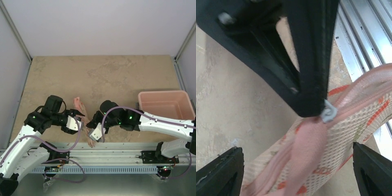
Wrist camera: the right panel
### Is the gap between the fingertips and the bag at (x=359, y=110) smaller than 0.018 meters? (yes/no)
no

